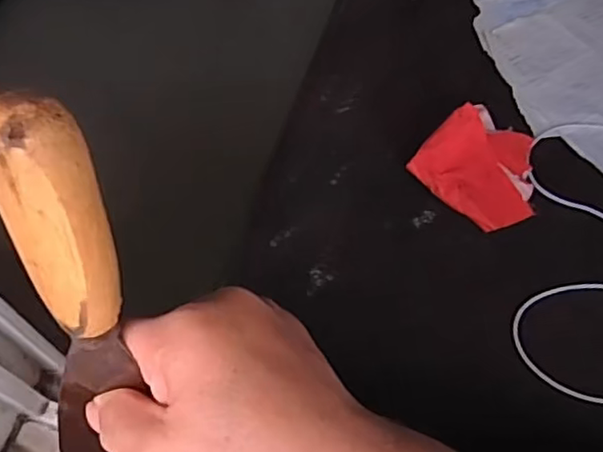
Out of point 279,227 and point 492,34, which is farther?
point 492,34

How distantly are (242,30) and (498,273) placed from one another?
5.135 feet

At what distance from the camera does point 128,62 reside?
6.439 ft

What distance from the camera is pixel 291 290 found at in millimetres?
540

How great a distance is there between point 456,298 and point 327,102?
24.3 centimetres

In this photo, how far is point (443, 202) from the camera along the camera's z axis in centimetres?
56.1

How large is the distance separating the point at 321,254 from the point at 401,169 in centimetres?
11.3

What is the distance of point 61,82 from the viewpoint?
1.92 metres

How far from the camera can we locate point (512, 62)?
66.2 cm

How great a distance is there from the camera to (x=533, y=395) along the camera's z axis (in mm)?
485

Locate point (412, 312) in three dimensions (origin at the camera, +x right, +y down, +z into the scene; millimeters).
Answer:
(94, 74, 535)

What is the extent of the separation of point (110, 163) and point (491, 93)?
1.61 metres

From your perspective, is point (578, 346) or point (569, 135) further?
point (569, 135)

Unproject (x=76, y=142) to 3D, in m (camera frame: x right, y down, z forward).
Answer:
(-0.056, -0.021, 0.157)

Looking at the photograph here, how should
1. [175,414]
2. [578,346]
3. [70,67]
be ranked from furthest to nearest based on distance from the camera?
[70,67]
[578,346]
[175,414]

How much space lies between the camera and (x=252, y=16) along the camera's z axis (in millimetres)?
1916

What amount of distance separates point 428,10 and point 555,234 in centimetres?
30.7

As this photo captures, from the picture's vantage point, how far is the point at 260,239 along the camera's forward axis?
1.852 feet

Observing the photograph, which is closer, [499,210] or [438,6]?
[499,210]

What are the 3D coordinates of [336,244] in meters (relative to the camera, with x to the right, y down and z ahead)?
(0.032, 0.016, 0.560)

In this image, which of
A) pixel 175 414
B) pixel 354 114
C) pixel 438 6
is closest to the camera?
pixel 175 414

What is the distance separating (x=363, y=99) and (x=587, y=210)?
239 mm

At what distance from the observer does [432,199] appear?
566 millimetres
